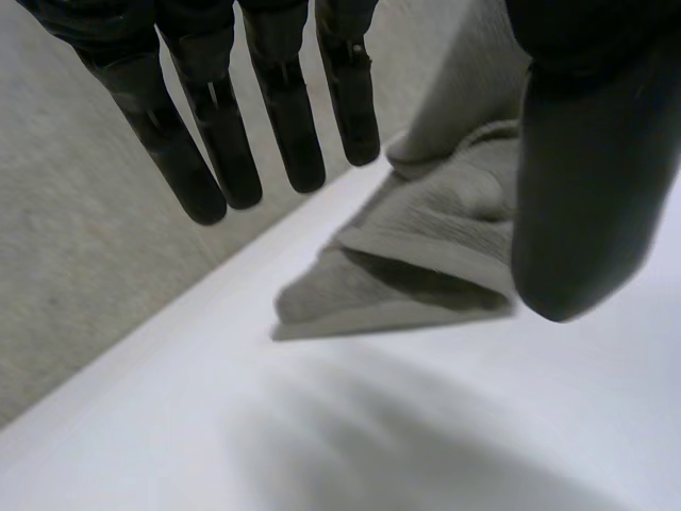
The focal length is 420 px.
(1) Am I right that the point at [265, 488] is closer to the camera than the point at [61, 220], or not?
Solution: yes
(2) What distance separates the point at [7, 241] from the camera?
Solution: ~53.7cm
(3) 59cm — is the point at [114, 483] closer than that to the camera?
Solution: yes
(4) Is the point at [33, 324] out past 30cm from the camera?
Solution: yes
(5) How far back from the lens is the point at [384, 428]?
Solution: ~21.8cm
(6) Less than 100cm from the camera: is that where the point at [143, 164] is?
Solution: yes
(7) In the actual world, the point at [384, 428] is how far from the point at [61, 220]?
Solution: ~55.3cm
